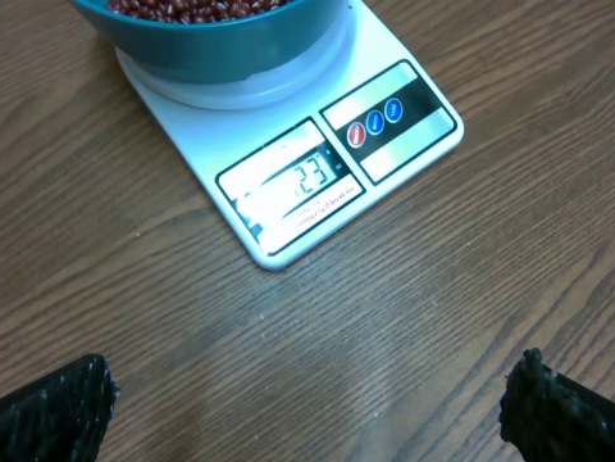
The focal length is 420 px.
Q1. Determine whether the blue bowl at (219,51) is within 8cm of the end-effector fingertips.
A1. no

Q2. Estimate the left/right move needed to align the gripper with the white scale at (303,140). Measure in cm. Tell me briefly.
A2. That's 0.8cm left.

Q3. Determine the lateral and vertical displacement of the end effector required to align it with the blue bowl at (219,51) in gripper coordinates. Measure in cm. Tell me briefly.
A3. Go 4.3cm left and 6.3cm up.

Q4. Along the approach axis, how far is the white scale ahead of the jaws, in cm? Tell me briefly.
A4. Around 17.0cm to go.

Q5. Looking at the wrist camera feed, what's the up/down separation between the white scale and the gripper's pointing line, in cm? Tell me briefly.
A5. Should be 1.3cm up.

